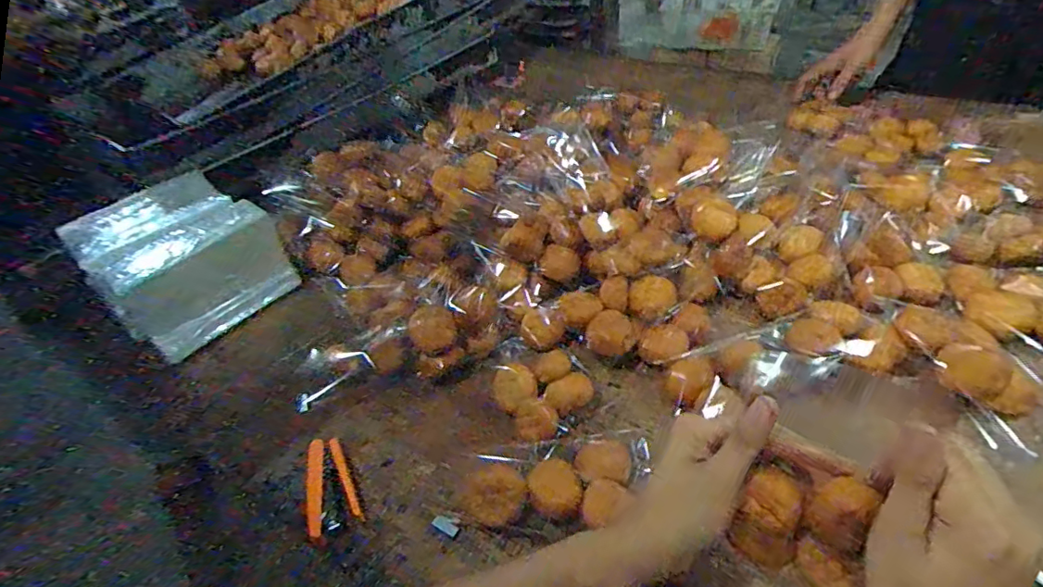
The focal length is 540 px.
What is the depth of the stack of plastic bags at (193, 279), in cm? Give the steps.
Endpoints: (110, 309), (266, 211)
Physical size ≈ 25.9 cm
Size in the image = sqrt((266 - 110)^2 + (309 - 211)^2) = 184 px
Depth = focal length * physical size / size in the image = 540 * 25.9 / 184 = 76.0 cm
